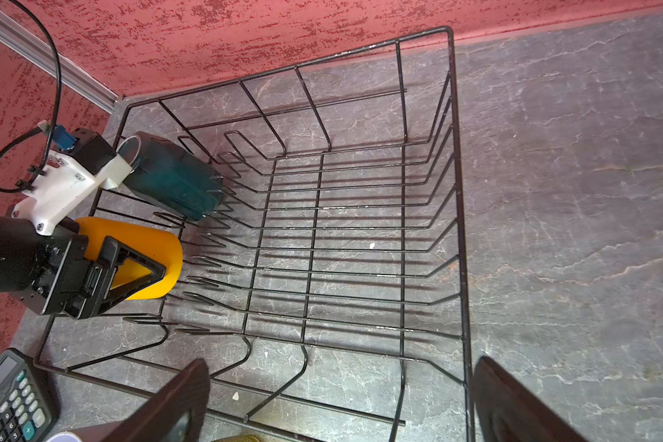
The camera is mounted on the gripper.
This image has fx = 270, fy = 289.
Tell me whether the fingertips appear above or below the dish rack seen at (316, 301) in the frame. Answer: Below
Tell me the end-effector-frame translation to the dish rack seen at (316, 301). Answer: Left 2.8 centimeters, down 14.6 centimeters, forward 19.9 centimeters
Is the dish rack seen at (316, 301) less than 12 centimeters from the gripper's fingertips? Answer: No
